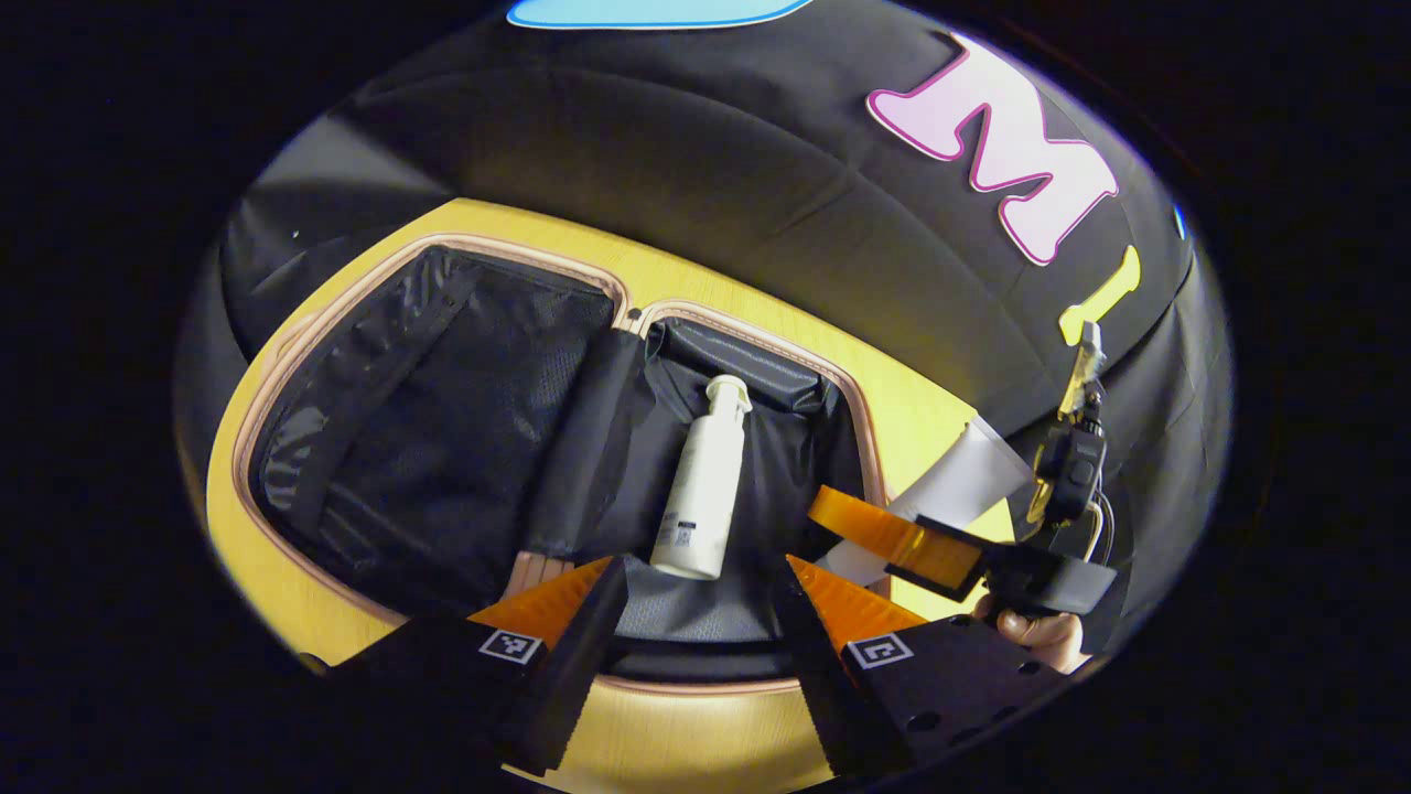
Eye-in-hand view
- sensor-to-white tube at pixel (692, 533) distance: 20.6cm
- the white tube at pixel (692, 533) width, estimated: 4.1cm
